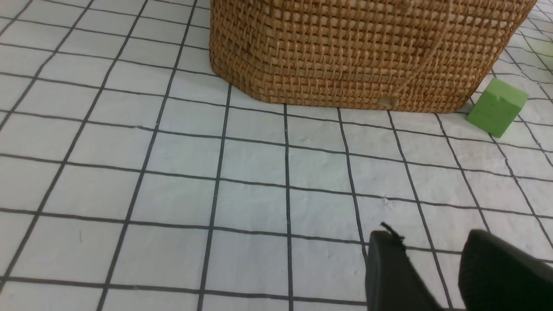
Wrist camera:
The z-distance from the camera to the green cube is 13 inches.
